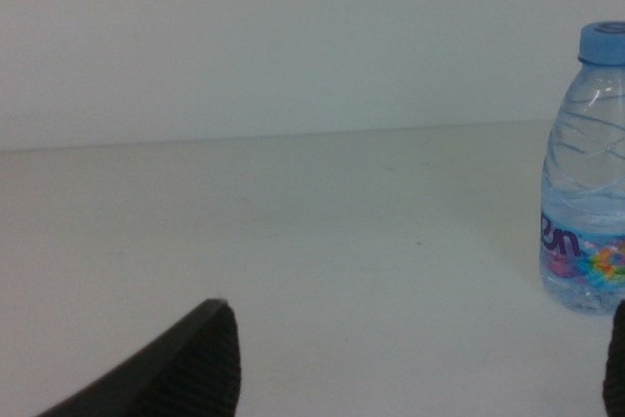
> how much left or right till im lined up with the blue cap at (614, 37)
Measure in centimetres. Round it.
right: 10
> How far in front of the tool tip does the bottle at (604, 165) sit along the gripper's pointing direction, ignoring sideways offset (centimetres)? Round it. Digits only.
22
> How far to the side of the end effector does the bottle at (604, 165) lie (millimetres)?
right: 107
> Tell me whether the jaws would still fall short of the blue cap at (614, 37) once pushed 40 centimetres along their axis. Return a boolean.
False
